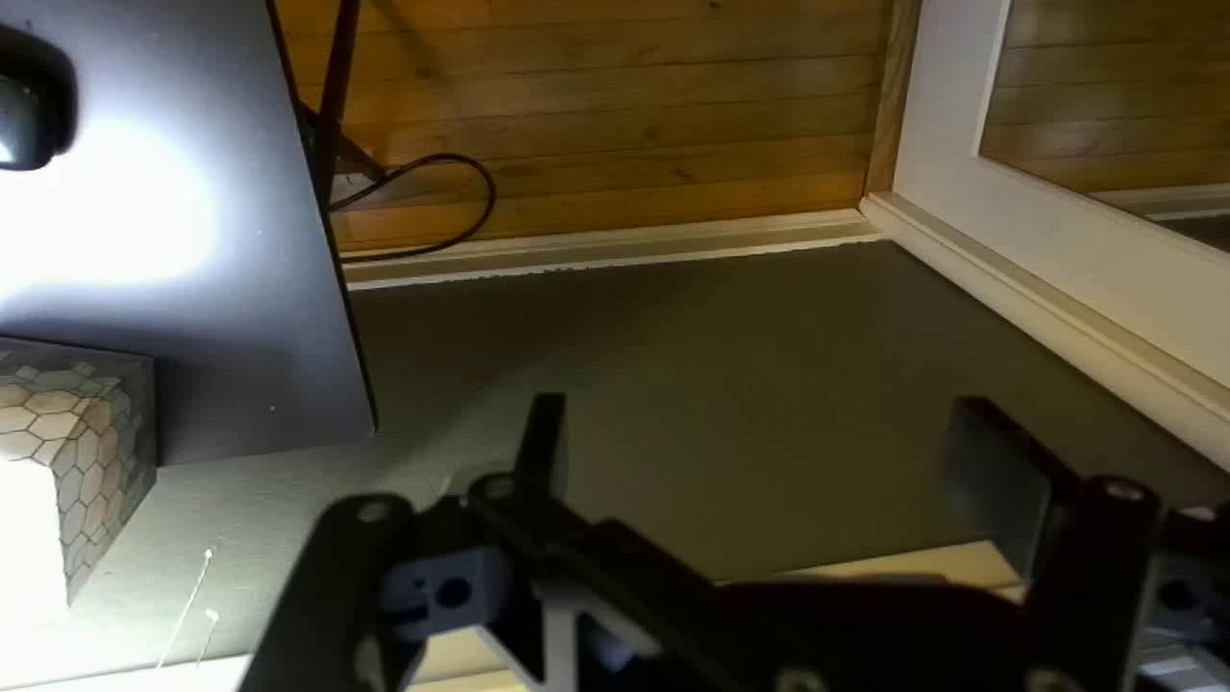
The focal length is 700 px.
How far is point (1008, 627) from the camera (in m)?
0.08
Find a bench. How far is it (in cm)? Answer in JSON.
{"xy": [259, 374], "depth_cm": 52.0}
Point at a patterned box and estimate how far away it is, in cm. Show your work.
Pixel: (96, 461)
Edge pixels: (78, 348), (78, 592)
Size in pixels = 592 - 348 = 244 px
Actual size ≈ 16.0 cm
Depth = focal length · actual size / size in pixels = 700 · 16.0 / 244 = 45.9 cm
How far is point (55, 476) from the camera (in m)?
0.39
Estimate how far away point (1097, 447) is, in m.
0.69
